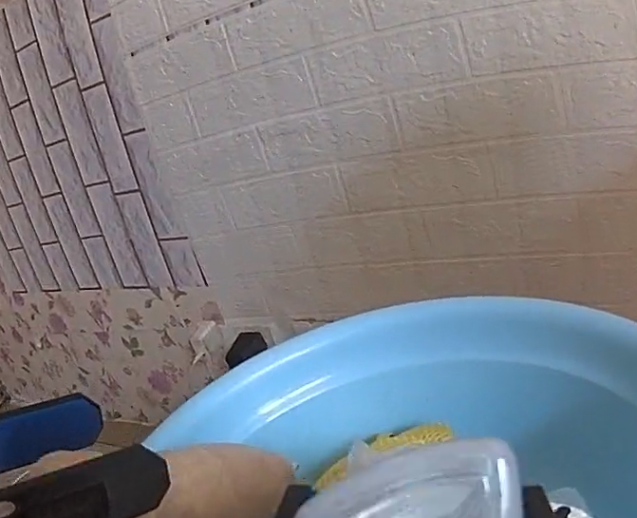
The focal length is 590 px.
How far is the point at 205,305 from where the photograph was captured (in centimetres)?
100.2

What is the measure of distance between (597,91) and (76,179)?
0.858 meters

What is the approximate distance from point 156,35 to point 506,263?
0.584 metres

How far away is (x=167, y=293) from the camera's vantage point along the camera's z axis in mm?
1031

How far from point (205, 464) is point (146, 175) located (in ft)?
2.585

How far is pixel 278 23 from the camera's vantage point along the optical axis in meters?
0.697

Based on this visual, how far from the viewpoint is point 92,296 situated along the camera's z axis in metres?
1.146

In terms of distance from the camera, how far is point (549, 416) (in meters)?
0.249

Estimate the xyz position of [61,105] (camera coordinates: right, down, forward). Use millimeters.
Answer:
(-455, -278, 930)

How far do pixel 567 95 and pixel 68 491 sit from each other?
61.0 cm

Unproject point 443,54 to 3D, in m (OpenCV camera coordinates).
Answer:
(0.134, -0.236, 0.626)

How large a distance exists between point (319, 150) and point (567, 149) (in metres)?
0.313

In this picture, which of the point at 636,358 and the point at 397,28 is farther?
the point at 397,28

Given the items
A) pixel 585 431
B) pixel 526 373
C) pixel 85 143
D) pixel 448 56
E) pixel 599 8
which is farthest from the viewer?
pixel 85 143

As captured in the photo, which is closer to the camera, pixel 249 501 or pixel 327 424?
pixel 249 501

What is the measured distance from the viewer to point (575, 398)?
0.238 metres

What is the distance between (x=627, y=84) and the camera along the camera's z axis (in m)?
0.542

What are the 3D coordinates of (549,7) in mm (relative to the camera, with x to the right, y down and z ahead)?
(230, -277, 546)

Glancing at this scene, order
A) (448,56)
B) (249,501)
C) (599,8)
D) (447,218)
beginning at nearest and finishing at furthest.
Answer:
(249,501)
(599,8)
(448,56)
(447,218)

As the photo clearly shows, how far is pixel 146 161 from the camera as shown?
90.2cm

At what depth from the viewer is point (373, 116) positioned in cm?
70.1

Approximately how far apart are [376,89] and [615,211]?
31.7 centimetres

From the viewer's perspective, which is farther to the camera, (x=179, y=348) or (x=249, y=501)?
(x=179, y=348)
